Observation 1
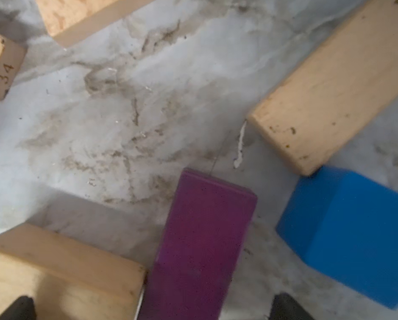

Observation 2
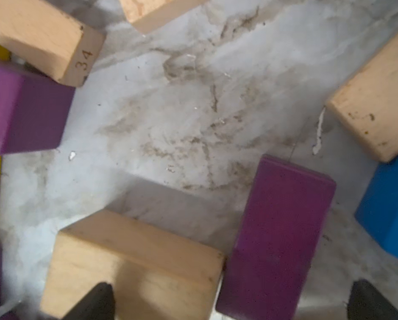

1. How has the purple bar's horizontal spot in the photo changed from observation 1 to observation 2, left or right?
right
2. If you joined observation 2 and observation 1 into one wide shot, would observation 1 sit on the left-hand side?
no
